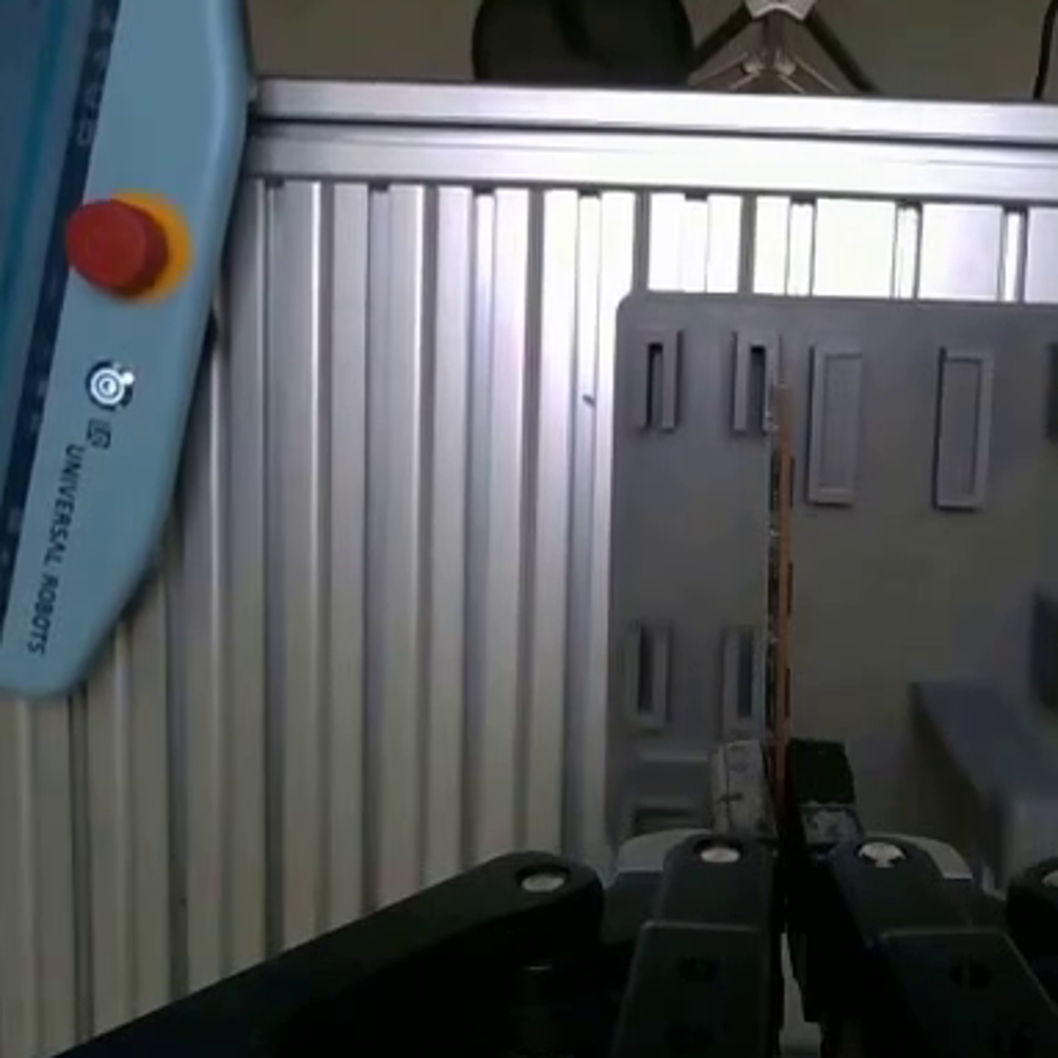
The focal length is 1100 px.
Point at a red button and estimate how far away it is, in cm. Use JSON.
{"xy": [117, 247], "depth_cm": 35.3}
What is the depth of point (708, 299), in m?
0.400
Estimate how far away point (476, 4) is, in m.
1.261
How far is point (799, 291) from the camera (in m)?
0.408
